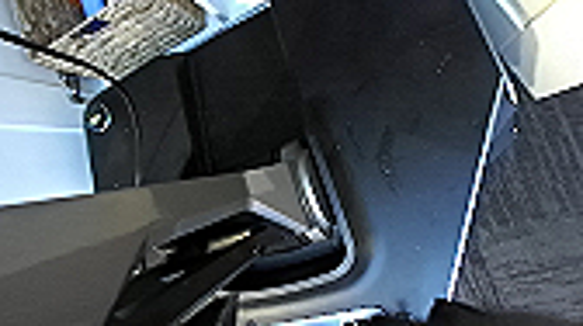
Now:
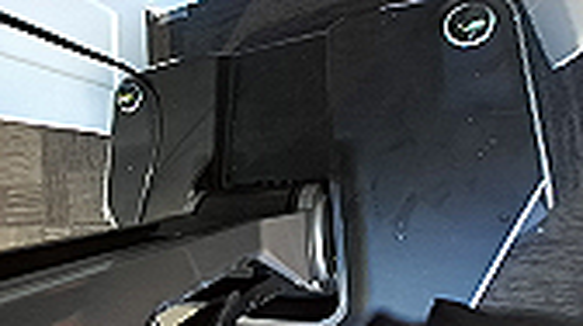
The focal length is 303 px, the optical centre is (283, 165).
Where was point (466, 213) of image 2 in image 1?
[441, 128]
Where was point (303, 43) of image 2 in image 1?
[252, 20]
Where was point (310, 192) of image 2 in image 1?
[290, 148]
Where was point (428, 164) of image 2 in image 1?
[394, 95]
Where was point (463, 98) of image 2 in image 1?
[410, 24]
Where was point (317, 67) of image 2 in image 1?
[270, 39]
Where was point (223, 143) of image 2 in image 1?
[200, 135]
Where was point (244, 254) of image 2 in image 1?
[232, 203]
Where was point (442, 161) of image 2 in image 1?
[406, 87]
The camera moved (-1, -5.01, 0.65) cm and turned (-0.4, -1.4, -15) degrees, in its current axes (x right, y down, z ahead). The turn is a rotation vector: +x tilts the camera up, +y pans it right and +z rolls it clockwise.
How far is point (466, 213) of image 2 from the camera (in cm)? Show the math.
In image 1: (441, 128)
Lens distortion: small
Corrected for the turn = (441, 128) rotated by (0.4, 1.4, 15) degrees = (455, 169)
Parallax in y = 169 - 213 = -44 px
Pixels from centre = 169 - 165 = 4 px
Depth = (focal length * move down - pixels from centre * move ahead) / parallax = (303 * (-5.01) - 4 * 0.65) / (-44) = (-1518.03 - 2.6) / (-44) = -1520.63 / (-44) = 34.6 cm
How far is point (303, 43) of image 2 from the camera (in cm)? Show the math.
In image 1: (252, 20)
Lens distortion: small
Corrected for the turn = (252, 20) rotated by (0.4, 1.4, 15) degrees = (298, 15)
Parallax in y = 15 - 43 = -28 px
Pixels from centre = 15 - 165 = -150 px
Depth = (focal length * move down - pixels from centre * move ahead) / parallax = (303 * (-5.01) - (-150) * 0.65) / (-28) = (-1518.03 - (-97.5)) / (-28) = -1420.53 / (-28) = 50.7 cm
